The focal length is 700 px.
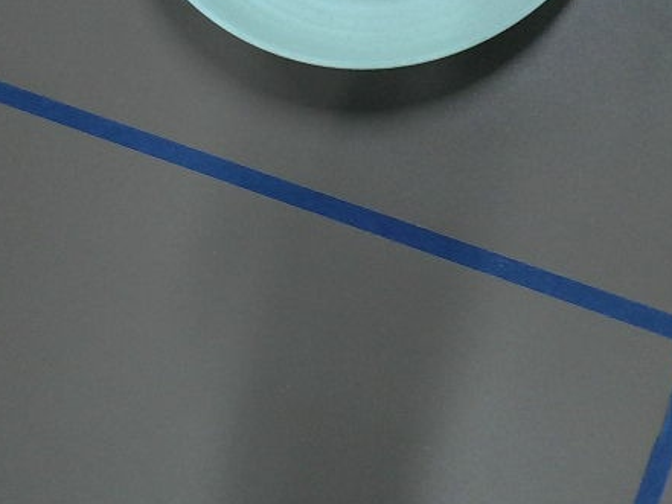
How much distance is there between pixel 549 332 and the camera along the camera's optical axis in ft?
1.030

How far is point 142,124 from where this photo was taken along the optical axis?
0.340 m

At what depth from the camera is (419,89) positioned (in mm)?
319

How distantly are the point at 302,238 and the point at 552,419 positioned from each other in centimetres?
14.0

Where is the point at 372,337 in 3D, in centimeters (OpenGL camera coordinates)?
(1.7, -3.9, -32.7)

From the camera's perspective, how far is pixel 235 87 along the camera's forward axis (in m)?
0.332

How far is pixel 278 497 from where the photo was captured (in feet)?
1.104

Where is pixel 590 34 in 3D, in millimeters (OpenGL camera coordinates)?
(114, 98, -306)

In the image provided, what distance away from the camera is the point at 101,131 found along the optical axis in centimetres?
34.3

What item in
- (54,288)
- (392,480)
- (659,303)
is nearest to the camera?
(659,303)

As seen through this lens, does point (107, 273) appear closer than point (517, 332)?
No

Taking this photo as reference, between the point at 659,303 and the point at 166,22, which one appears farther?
the point at 166,22

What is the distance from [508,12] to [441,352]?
15.3cm

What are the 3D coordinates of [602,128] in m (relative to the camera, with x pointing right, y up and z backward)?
(0.119, 0.055, -0.306)

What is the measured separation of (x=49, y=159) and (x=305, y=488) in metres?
0.200

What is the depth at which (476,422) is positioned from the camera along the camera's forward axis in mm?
321

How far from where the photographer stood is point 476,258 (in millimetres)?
318

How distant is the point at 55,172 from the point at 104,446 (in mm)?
134

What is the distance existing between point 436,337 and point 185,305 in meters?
0.120

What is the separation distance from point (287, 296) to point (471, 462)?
0.113 m

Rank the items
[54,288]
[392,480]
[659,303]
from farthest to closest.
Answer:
[54,288], [392,480], [659,303]

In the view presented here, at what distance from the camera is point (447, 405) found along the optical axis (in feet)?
1.058
